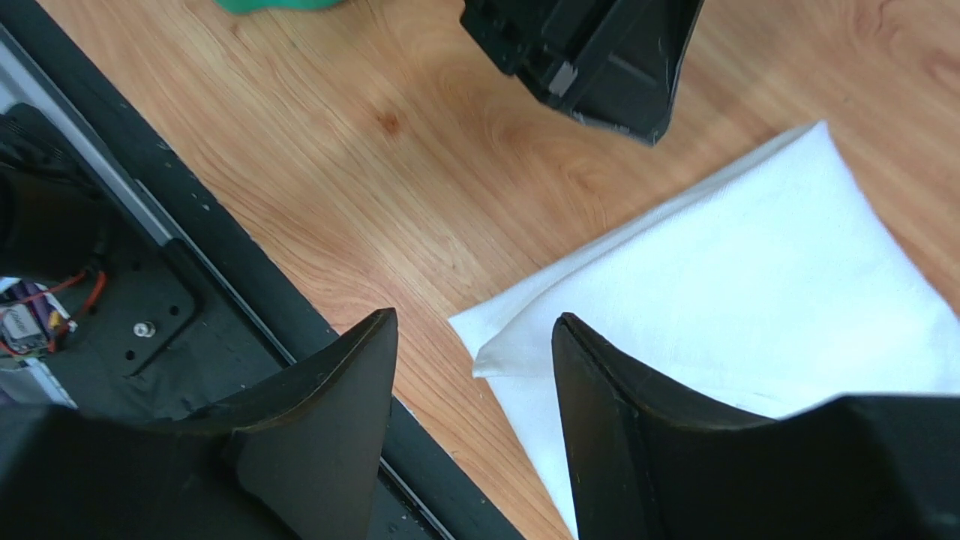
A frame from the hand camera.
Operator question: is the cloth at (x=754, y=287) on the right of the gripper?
yes
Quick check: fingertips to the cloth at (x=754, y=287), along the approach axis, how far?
approx. 3.3 inches
